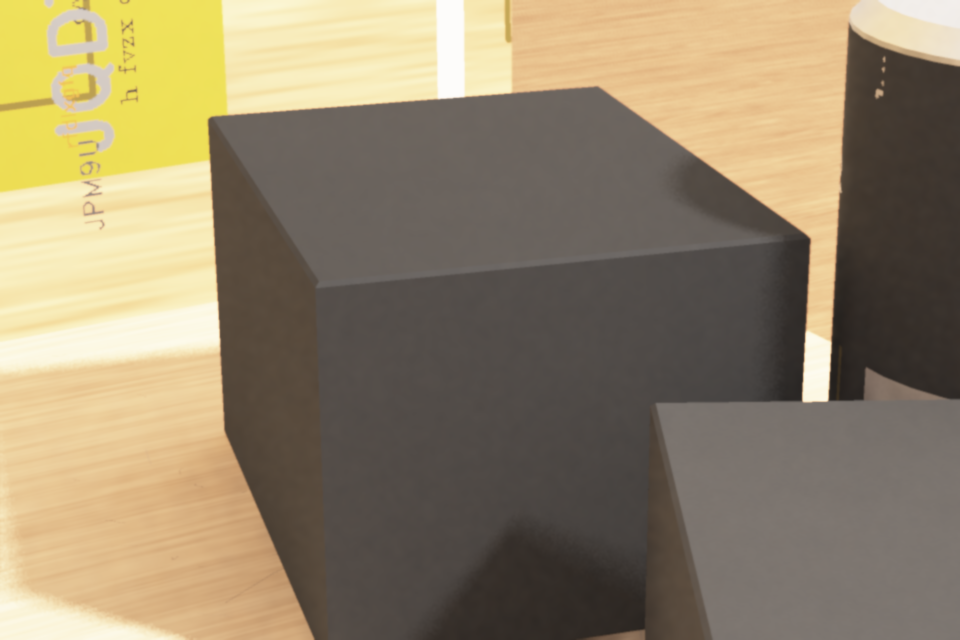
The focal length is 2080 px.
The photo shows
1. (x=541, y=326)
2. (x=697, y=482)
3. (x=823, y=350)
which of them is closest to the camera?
(x=697, y=482)

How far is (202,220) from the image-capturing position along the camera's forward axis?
1.994 ft

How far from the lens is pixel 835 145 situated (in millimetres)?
3274

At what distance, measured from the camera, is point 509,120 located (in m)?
0.428

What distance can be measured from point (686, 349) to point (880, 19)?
0.211 feet

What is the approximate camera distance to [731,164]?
317.8 centimetres

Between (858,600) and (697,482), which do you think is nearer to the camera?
(858,600)

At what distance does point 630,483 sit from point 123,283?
274 millimetres

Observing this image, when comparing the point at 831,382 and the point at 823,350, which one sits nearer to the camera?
the point at 831,382

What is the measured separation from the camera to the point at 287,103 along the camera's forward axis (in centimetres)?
61.0

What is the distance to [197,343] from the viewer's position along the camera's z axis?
511 mm

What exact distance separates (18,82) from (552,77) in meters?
3.168

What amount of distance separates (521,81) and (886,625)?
11.290 ft

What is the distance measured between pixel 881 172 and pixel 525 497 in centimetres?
8.2

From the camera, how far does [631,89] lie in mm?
3619

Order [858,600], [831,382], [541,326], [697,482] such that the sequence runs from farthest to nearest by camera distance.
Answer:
[831,382] → [541,326] → [697,482] → [858,600]

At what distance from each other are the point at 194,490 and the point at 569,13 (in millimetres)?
3840

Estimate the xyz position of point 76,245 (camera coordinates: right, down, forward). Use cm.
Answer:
(-11.4, -2.1, 59.0)

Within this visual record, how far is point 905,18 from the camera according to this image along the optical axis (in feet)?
1.123

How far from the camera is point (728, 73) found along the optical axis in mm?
3723

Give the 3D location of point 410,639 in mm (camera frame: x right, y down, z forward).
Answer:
(-12, 55, 361)

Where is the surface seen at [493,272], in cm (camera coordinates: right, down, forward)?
(0.2, -0.8, 34.2)

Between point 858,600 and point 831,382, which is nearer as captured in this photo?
point 858,600
